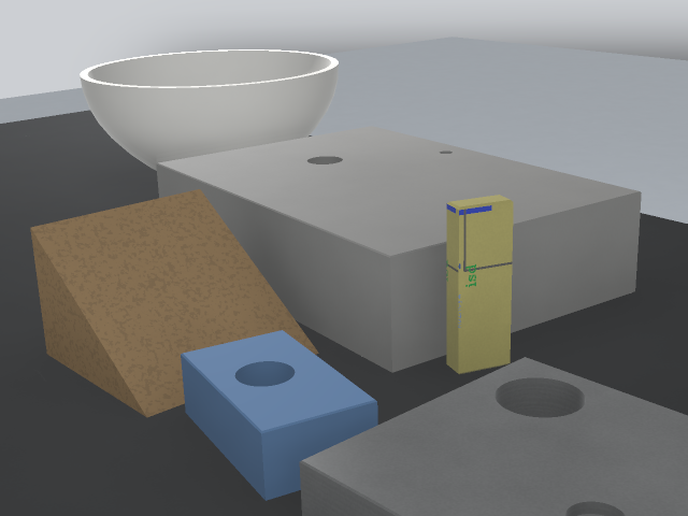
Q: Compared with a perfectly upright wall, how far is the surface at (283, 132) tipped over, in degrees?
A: 35
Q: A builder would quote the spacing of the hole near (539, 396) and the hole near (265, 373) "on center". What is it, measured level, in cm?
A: 8.5
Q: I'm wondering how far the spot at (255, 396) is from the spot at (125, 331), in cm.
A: 7.8
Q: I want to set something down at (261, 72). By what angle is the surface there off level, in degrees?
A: 76
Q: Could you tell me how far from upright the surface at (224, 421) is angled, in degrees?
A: 0
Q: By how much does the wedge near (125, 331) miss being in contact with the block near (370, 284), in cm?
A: 1.1
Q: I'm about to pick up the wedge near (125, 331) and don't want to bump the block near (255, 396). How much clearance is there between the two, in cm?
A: 0.6
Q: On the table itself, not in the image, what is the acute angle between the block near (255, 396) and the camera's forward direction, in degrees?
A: 28
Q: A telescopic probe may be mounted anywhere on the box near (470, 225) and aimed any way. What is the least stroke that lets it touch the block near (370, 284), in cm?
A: 0.8
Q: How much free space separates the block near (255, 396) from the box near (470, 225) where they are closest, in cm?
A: 5.6
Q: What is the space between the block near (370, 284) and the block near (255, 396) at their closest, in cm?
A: 3.6
